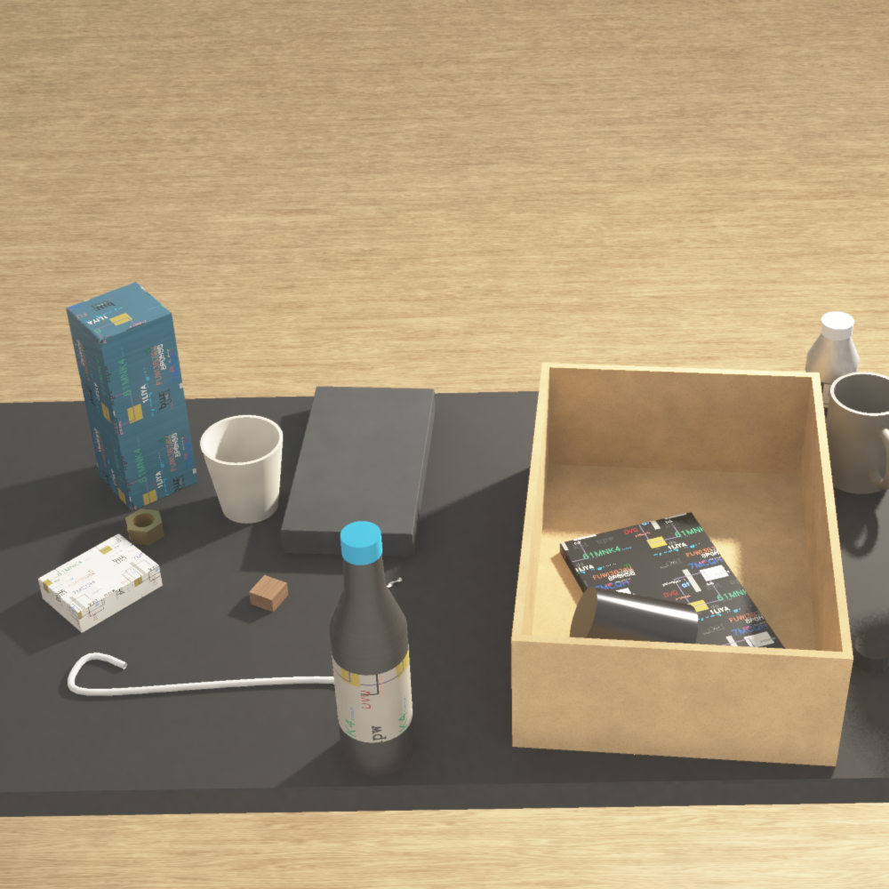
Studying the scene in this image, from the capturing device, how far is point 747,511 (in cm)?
158.9

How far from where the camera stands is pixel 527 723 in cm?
134.7

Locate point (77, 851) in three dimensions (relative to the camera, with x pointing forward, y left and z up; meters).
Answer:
(2.151, 0.473, -0.524)

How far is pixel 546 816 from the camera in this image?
7.127 ft

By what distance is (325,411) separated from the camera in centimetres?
169.7

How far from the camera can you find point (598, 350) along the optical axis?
3022 millimetres

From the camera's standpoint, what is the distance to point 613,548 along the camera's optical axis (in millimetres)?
1537

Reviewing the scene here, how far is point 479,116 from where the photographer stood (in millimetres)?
3787

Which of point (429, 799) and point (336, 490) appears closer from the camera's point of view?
point (429, 799)

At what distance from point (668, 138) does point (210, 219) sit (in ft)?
3.356

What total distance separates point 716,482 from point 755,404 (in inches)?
3.56

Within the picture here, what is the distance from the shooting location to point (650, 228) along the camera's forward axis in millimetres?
3362

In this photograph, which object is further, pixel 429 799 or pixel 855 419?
pixel 855 419

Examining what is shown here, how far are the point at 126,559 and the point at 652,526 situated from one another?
1.600ft

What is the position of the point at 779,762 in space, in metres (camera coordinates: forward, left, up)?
(1.343, -0.269, -0.256)

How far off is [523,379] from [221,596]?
1.499 metres

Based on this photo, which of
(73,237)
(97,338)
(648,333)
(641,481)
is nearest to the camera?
(97,338)
